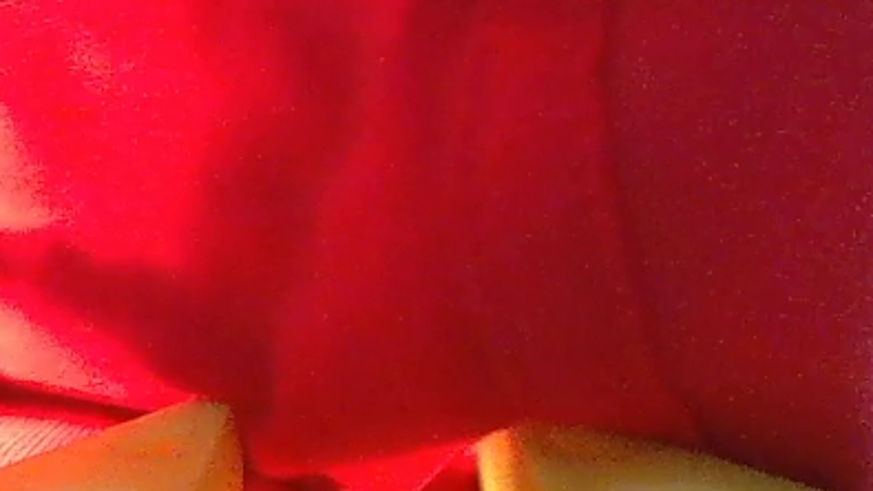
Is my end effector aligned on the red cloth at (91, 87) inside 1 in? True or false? False
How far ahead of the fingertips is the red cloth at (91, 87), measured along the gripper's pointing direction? 0.007 m
